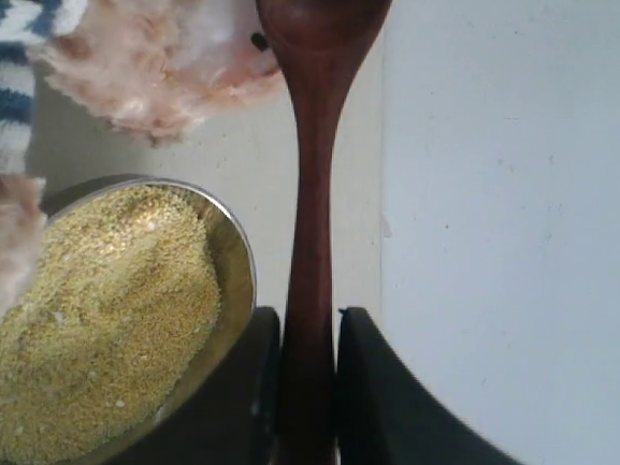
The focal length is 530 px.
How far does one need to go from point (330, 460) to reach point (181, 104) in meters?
0.124

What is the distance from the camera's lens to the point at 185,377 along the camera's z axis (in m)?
0.274

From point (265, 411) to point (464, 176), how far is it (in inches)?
15.42

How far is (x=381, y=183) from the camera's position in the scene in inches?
19.42

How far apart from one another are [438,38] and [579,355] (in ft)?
0.906

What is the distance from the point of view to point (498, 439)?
493 mm

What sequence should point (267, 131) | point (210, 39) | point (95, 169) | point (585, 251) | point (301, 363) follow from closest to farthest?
point (301, 363) → point (210, 39) → point (95, 169) → point (267, 131) → point (585, 251)

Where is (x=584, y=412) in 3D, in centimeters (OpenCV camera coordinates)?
(21.9, 14.4, 43.5)

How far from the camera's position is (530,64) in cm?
38.7

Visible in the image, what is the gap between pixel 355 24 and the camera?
0.427 ft

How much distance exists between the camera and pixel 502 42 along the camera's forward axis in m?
0.395

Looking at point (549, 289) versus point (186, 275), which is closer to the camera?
point (186, 275)

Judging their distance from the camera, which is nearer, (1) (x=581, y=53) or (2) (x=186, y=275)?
(2) (x=186, y=275)

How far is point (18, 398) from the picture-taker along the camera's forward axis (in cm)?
20.9

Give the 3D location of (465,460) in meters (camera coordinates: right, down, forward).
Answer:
(0.019, 0.028, 0.066)

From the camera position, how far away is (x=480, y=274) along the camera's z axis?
1.501ft

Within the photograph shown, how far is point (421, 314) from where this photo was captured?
50.7cm

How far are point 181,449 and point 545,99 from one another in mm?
391

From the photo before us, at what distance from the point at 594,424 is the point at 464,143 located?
0.809 feet

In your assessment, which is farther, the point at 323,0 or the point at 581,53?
the point at 581,53

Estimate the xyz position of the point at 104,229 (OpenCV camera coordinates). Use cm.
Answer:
(-8.3, -0.1, 21.6)

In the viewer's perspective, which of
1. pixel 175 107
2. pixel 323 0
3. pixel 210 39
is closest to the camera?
pixel 323 0

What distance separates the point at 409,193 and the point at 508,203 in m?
0.088
